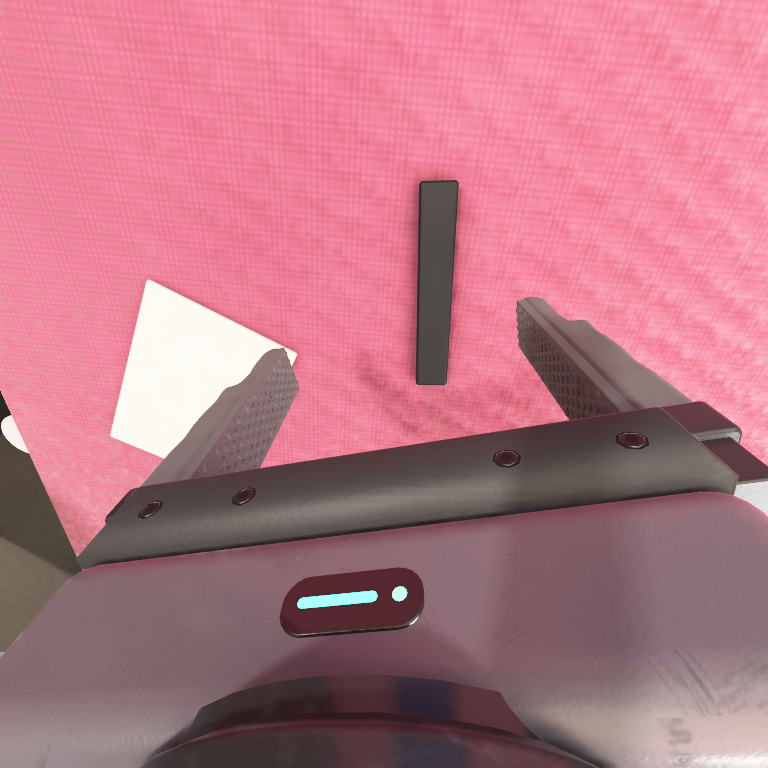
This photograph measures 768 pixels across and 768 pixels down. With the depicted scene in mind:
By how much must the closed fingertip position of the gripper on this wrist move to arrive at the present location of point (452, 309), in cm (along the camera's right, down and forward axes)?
(3.8, -3.2, 7.2)

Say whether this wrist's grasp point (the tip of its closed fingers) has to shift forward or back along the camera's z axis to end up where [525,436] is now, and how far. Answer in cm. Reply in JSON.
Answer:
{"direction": "back", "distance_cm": 11.4}

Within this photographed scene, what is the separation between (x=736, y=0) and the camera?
0.589ft

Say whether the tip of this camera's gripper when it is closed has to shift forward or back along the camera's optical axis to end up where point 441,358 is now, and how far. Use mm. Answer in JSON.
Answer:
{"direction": "forward", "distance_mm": 77}

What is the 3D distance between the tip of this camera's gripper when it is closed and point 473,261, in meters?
0.10

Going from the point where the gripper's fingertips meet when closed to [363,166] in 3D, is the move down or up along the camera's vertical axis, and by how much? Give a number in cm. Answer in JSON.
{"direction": "up", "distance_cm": 10.8}

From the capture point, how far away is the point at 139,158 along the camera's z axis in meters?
0.22

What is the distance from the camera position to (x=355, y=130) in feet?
0.69

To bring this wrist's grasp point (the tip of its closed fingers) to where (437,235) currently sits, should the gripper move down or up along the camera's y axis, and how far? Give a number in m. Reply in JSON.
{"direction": "up", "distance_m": 0.070}

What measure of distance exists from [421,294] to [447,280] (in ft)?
0.06

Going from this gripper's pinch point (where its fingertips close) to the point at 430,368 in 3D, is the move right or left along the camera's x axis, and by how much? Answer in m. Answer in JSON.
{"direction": "right", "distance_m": 0.025}

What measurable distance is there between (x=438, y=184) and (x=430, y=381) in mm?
124

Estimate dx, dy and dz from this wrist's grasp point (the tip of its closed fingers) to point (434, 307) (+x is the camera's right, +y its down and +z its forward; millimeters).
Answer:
(25, -32, 61)

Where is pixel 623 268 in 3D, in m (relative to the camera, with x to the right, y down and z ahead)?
(0.151, -0.073, 0.239)

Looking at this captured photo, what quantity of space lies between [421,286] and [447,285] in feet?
0.05

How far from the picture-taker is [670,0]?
18.1cm

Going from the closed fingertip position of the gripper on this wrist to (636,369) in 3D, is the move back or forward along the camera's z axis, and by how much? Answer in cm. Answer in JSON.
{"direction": "back", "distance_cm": 8.4}

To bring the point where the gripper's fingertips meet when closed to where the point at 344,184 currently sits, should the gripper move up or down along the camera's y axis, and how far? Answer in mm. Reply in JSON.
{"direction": "up", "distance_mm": 100}

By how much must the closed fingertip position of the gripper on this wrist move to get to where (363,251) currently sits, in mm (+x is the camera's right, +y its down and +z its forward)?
(-21, -66, 57)

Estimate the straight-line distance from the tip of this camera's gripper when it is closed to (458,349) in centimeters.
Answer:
9.7
